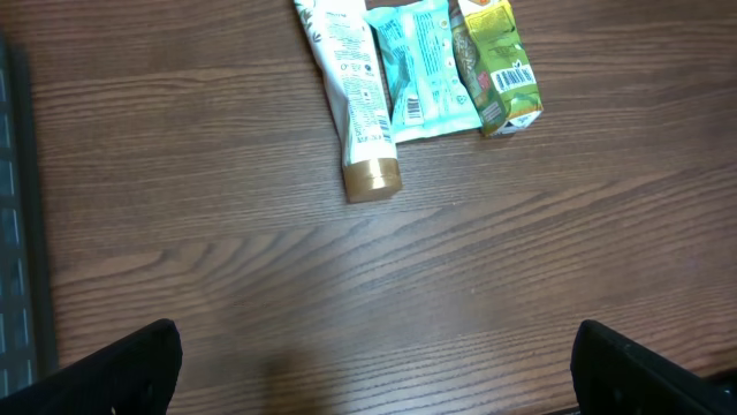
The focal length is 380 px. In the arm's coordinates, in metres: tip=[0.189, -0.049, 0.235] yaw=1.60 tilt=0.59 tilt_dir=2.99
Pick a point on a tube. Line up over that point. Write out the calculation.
Tube: pixel (328, 27)
Going straight down, the gripper lands at: (336, 277)
Offset right in the picture ≈ -0.012 m
Offset up in the picture ≈ 0.218 m
Picture right, in the arm's axes = (cos(yaw), sin(yaw)) = (cos(1.60), sin(1.60)) = (-0.029, 1.000)
Picture up, in the arm's axes = (-sin(yaw), cos(yaw)) = (-1.000, -0.029)
Move = offset right · picture right + offset up · picture up = -0.012 · (-0.029, 1.000) + 0.218 · (-1.000, -0.029) = (-0.218, -0.018) m
Goal = tip + move = (0.189, -0.049) + (-0.218, -0.018) = (-0.029, -0.067) m
Length of the move = √((-0.218)² + (-0.018)²) = 0.219 m
Already lined up (within 0.02 m)? 0.219 ≥ 0.02, so no
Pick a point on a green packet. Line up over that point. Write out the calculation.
Green packet: pixel (495, 68)
Going straight down, the gripper lands at: (336, 277)
Offset right in the picture ≈ 0.131 m
Offset up in the picture ≈ 0.179 m
Picture right, in the arm's axes = (cos(yaw), sin(yaw)) = (cos(1.60), sin(1.60)) = (-0.029, 1.000)
Picture up, in the arm's axes = (-sin(yaw), cos(yaw)) = (-1.000, -0.029)
Move = offset right · picture right + offset up · picture up = 0.131 · (-0.029, 1.000) + 0.179 · (-1.000, -0.029) = (-0.183, 0.126) m
Goal = tip + move = (0.189, -0.049) + (-0.183, 0.126) = (0.006, 0.077) m
Length of the move = √((-0.183)² + 0.126²) = 0.222 m
Already lined up (within 0.02 m)? 0.222 ≥ 0.02, so no
